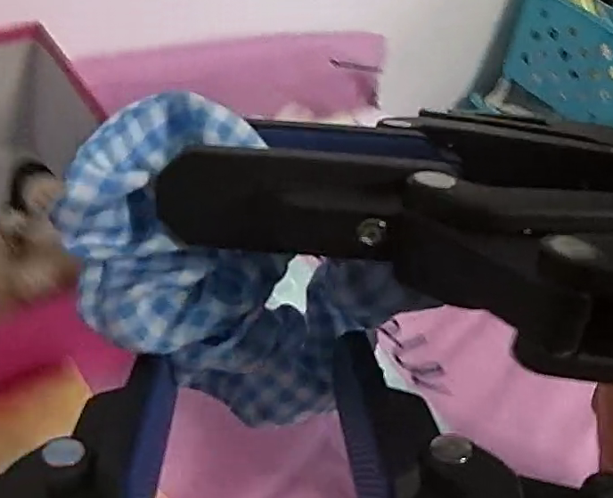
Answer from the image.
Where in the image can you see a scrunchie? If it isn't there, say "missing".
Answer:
(x=178, y=266)
